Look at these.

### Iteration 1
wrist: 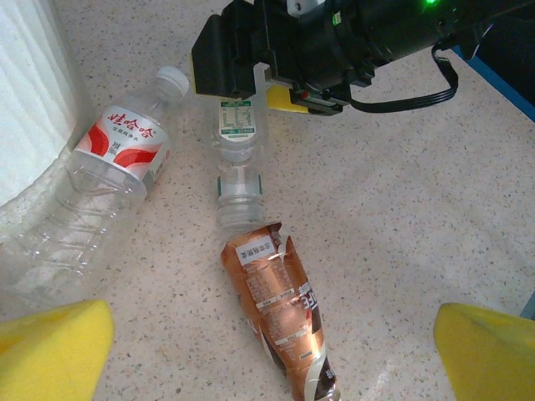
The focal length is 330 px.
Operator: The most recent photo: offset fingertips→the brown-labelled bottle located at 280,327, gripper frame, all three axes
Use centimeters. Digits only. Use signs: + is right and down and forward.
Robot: [0.6, 11.8, 10.2]
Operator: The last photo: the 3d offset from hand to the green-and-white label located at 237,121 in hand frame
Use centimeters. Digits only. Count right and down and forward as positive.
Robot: [-3.1, -0.5, 21.7]

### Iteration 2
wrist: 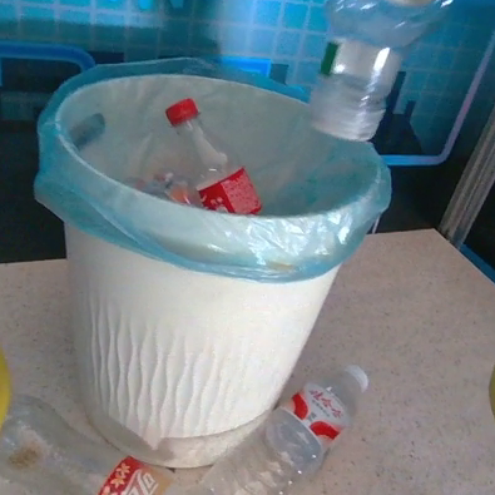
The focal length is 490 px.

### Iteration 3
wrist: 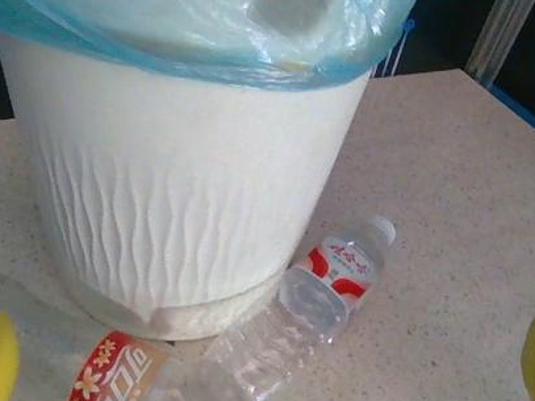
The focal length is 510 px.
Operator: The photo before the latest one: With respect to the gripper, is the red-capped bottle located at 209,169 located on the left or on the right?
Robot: left
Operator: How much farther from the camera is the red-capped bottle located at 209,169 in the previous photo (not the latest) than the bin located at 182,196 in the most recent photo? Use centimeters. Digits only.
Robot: 19.1
